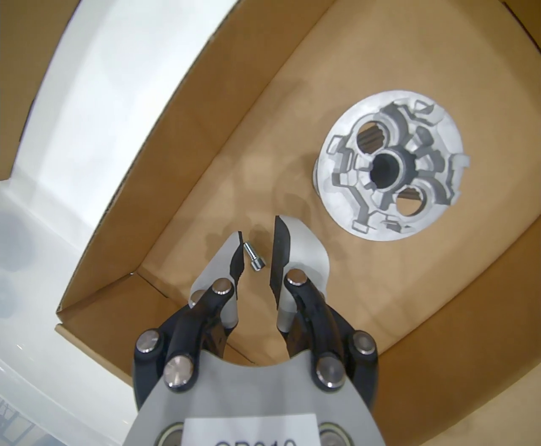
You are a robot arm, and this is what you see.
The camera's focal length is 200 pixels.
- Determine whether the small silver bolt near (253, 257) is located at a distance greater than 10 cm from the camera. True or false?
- true
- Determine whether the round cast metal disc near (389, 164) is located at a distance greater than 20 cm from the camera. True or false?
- false
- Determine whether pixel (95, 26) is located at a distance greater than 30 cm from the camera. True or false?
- false
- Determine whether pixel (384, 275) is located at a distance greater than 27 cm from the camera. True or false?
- false
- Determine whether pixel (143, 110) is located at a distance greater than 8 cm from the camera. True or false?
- true
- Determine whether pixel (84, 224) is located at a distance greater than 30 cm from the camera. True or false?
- false
